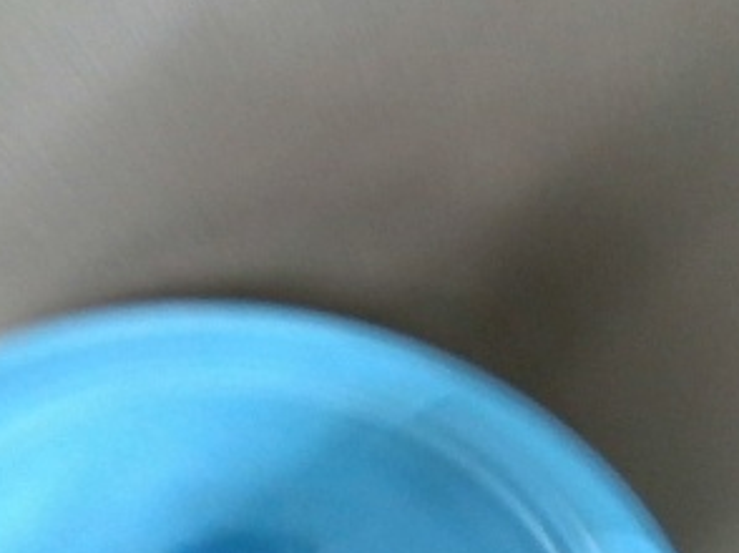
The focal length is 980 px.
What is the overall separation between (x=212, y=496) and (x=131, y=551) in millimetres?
21

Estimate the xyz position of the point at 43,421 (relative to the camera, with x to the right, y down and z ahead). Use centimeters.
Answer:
(-6.1, 2.7, 17.7)

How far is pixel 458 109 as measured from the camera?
181mm

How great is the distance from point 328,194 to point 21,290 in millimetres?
61

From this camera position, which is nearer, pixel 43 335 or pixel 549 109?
pixel 43 335

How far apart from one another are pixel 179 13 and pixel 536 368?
94mm

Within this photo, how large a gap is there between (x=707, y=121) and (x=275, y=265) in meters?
0.084

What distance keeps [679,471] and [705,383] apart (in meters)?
0.019

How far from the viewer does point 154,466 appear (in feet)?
0.605

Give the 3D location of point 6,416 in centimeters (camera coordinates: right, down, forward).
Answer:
(-6.7, 2.6, 17.4)

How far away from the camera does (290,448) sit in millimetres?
184

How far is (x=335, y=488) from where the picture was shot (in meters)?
0.187

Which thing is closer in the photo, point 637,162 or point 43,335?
point 43,335

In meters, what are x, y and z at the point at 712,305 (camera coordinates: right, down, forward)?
(0.066, 0.006, 0.191)

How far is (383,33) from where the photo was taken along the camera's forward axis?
0.177 metres

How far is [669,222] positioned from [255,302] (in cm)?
8.0

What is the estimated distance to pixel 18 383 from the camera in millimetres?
166

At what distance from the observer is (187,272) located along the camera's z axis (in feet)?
0.604

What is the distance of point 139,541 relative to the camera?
0.189 meters

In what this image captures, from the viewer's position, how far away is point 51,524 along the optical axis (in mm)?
186
